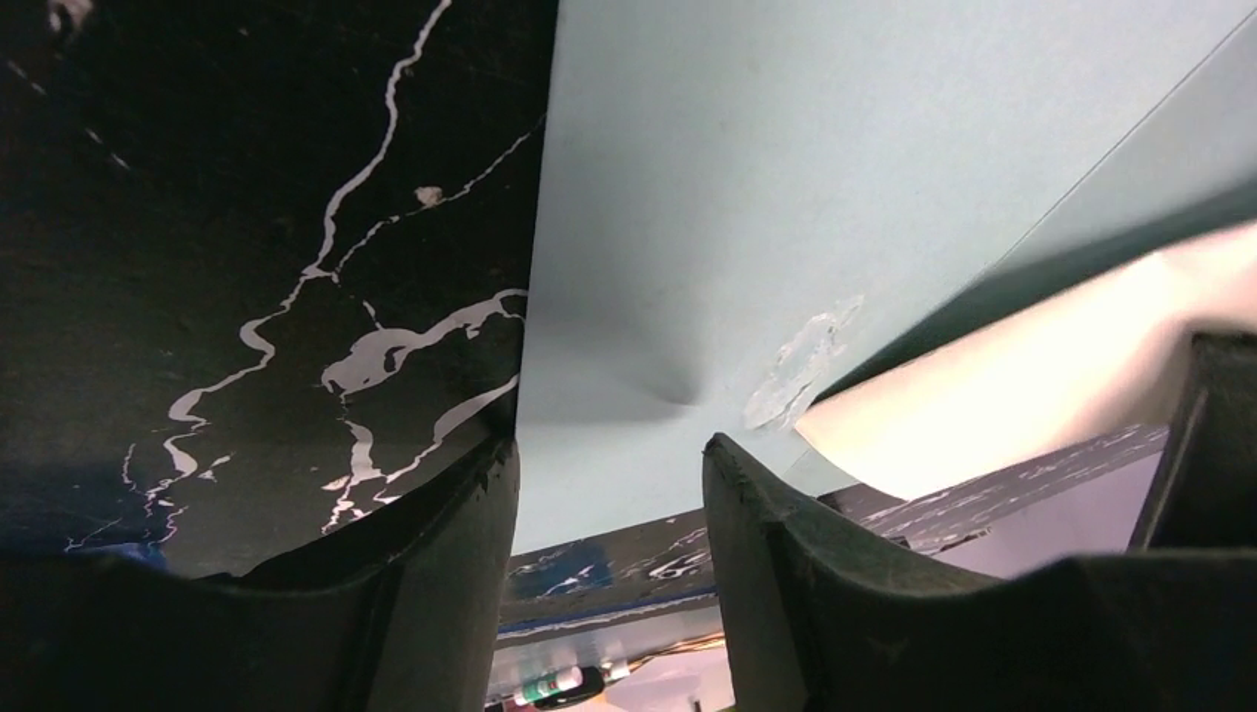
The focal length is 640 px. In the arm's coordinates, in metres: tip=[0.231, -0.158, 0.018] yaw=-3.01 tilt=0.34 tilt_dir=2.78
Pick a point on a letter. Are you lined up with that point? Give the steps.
Letter: at (1038, 371)
Spot straight below the gripper: (600, 418)
Error right in the image ≈ 0.109 m
Error up in the image ≈ -0.001 m
Image right, in the arm's axes = (cos(yaw), sin(yaw)) = (cos(-3.01), sin(-3.01)) = (-0.991, -0.131)
Image up, in the arm's axes = (-sin(yaw), cos(yaw)) = (0.131, -0.991)
Move = error right × image right + error up × image up = 0.109 × (-0.991, -0.131) + (-0.001) × (0.131, -0.991) = (-0.108, -0.013) m
Goal = tip + move = (0.231, -0.158) + (-0.108, -0.013) = (0.123, -0.171) m
Length of the move = √((-0.108)² + (-0.013)²) = 0.109 m
Lined up (within 0.02 m)? 0.109 ≥ 0.02, so no
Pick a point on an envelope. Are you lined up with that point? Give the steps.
Envelope: at (773, 178)
Spot straight below the gripper: (600, 418)
Error right in the image ≈ 0.028 m
Error up in the image ≈ 0.069 m
Image right, in the arm's axes = (cos(yaw), sin(yaw)) = (cos(-3.01), sin(-3.01)) = (-0.991, -0.131)
Image up, in the arm's axes = (-sin(yaw), cos(yaw)) = (0.131, -0.991)
Move = error right × image right + error up × image up = 0.028 × (-0.991, -0.131) + 0.069 × (0.131, -0.991) = (-0.019, -0.072) m
Goal = tip + move = (0.231, -0.158) + (-0.019, -0.072) = (0.212, -0.230) m
Length of the move = √((-0.019)² + (-0.072)²) = 0.074 m
Lined up (within 0.02 m)? 0.074 ≥ 0.02, so no
